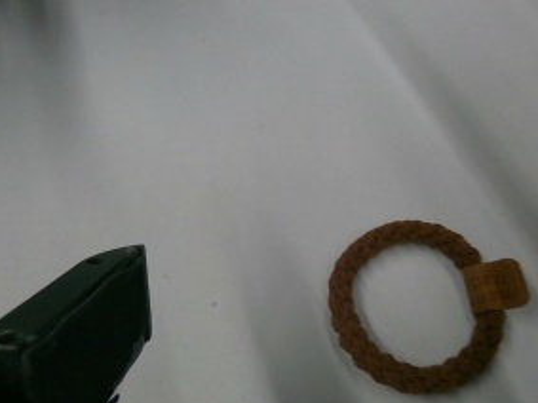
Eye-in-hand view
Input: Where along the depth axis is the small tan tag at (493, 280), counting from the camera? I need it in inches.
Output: The camera is 4.7 in from the small tan tag at (493, 280).
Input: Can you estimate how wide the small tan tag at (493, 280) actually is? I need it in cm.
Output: About 1.5 cm, judging by the image.
